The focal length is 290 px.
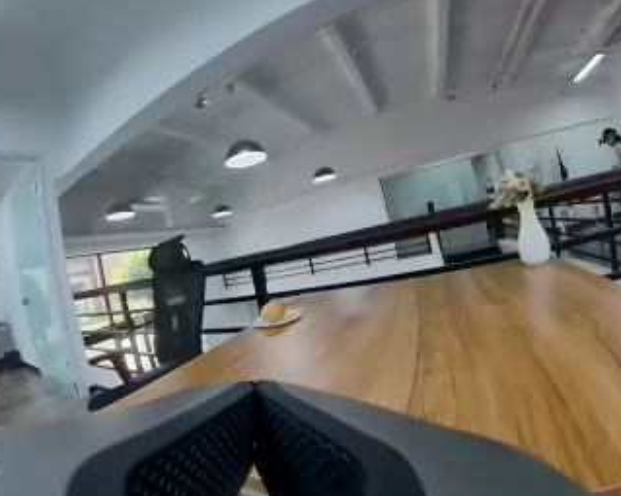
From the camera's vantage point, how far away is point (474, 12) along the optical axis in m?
3.27

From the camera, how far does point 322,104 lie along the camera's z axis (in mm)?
5490

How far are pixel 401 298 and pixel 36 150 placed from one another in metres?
3.40

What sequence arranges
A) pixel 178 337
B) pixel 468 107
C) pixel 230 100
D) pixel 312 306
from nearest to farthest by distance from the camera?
pixel 312 306 < pixel 178 337 < pixel 230 100 < pixel 468 107

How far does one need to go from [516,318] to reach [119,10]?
3312 millimetres

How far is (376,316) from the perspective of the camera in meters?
0.81

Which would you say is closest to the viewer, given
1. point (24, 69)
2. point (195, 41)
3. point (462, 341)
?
point (462, 341)

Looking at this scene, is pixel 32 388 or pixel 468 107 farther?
pixel 468 107

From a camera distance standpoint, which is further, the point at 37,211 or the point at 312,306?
the point at 37,211

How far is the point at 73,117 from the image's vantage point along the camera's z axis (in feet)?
7.22

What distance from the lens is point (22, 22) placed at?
148.3cm

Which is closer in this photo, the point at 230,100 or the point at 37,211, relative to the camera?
the point at 37,211

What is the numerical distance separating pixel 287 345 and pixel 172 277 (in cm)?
95.2

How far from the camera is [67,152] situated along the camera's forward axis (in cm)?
221.9

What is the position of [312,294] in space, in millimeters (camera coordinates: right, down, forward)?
(11, 208, 1305)

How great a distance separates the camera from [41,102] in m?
2.11

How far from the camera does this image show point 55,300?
83.04 inches

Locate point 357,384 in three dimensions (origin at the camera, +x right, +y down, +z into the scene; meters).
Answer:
(0.083, 0.227, 0.473)

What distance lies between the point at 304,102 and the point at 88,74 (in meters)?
3.95

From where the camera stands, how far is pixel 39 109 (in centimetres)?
209.7

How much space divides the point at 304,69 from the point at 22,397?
6.00 metres

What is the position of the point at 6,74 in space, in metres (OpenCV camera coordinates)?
(-3.030, -1.820, 1.747)

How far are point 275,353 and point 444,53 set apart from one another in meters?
5.24
